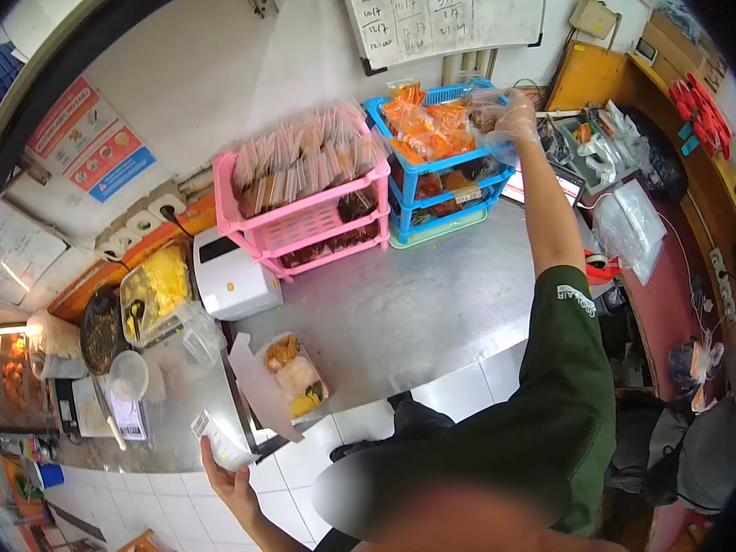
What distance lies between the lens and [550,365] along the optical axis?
0.214m

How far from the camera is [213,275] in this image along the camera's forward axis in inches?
23.34

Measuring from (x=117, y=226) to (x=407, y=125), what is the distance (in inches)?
28.32

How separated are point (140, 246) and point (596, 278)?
1.409 m

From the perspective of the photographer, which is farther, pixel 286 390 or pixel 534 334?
pixel 286 390

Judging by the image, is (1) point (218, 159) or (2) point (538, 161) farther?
(1) point (218, 159)

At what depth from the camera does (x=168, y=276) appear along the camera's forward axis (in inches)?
24.62

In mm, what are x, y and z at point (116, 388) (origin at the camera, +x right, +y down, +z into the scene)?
(-767, 345, 558)

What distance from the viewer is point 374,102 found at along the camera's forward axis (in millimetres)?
477

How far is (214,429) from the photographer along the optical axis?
33.5cm

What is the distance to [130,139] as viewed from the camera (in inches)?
14.02

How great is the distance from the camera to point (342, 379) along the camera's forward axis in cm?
64.8

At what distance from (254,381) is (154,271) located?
0.425m

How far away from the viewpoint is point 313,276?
75.7 cm

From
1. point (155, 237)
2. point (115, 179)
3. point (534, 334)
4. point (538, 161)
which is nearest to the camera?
point (534, 334)

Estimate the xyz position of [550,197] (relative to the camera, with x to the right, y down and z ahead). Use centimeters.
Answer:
(24.3, -10.4, 31.0)

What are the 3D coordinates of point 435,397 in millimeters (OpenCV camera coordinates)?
(603, 1058, 2284)

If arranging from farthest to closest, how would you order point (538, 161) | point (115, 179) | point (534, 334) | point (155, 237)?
point (155, 237), point (115, 179), point (538, 161), point (534, 334)

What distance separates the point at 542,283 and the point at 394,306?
17.90 inches

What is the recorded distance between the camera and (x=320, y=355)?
0.684 meters

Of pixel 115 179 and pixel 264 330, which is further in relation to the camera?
pixel 264 330

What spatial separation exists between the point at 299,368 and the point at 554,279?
1.850 feet

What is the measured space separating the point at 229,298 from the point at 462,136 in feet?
2.024
